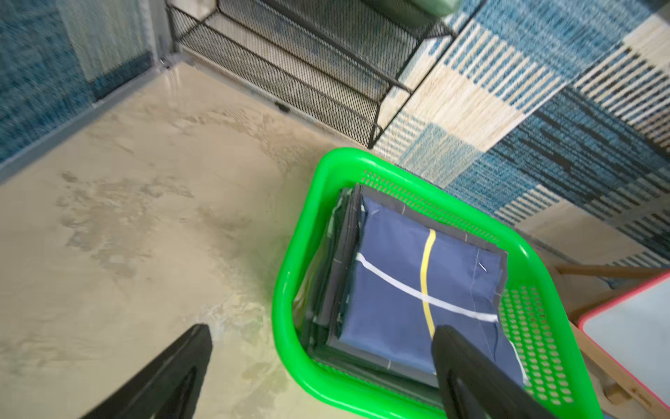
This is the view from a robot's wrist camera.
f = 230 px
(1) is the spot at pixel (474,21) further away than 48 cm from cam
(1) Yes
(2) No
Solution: 2
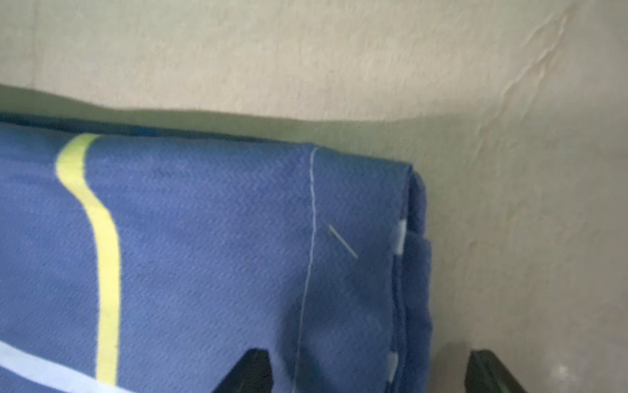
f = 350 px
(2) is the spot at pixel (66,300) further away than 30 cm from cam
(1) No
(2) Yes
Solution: 1
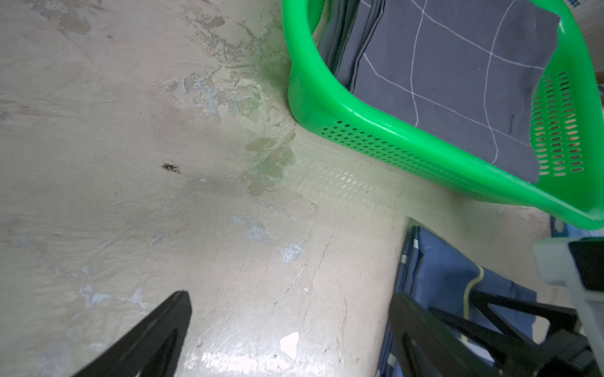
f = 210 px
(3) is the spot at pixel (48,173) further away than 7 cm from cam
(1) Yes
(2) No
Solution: 1
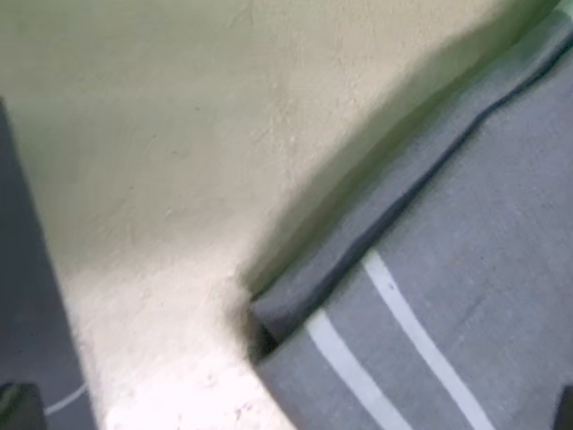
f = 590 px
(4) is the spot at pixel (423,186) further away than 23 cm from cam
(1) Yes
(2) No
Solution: 2
